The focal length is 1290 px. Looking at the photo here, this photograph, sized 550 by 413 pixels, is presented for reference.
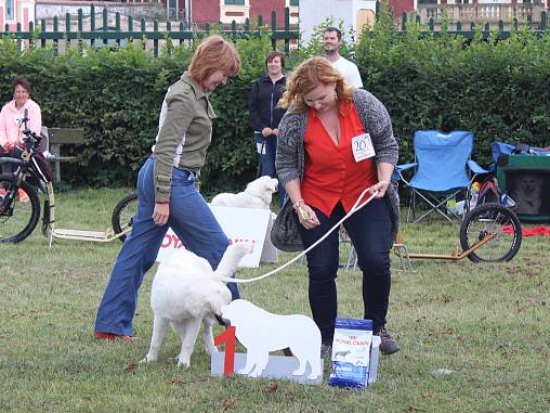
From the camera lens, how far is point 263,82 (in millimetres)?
13788

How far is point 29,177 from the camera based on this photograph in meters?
11.7

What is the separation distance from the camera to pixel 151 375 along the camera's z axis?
6645mm

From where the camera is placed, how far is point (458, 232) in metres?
12.9

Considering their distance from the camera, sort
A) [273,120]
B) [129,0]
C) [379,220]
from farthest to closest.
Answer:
[129,0], [273,120], [379,220]

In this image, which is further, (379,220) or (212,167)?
(212,167)

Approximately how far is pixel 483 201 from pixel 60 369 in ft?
24.5

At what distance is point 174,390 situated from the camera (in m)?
6.38

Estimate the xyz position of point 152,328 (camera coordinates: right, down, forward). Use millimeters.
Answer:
(-765, 762, 8000)

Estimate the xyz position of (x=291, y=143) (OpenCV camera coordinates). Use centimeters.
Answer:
(9, -33, 670)

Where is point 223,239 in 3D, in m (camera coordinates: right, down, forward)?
(-0.29, 0.19, 7.35)

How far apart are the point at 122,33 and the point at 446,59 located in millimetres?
4527

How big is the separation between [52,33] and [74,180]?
2.04 m

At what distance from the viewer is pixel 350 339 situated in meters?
6.41

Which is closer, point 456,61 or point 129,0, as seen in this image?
point 456,61

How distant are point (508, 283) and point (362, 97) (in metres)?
3.69

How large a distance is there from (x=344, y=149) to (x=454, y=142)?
24.6ft

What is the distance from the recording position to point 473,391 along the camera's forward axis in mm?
6478

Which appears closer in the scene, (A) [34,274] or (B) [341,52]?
(A) [34,274]

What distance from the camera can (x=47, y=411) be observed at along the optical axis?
6.01m

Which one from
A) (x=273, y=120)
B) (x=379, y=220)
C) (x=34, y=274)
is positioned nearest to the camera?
(x=379, y=220)

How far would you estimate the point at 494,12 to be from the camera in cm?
5902

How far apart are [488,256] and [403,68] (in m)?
3.85
